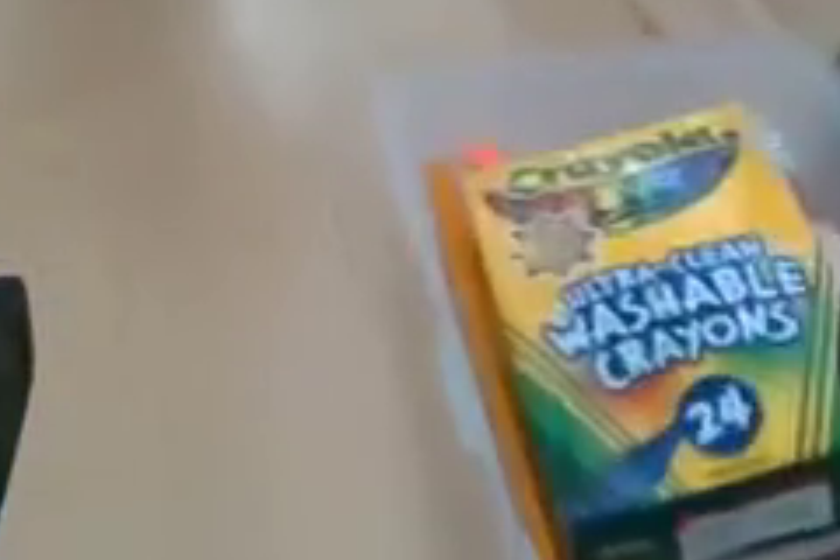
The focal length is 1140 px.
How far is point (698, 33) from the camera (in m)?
0.386
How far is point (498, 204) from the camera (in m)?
0.277
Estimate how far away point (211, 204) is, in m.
0.319
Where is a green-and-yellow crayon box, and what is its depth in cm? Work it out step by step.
Pixel: (663, 264)
Endpoints: (636, 131), (738, 550)
Apparent span = sqrt((738 - 636)^2 + (550 - 131)^2) = 431 px
True span ≈ 10.0 cm
Distance = focal length * true span / apparent span = 1140 * 10.0 / 431 = 26.5 cm
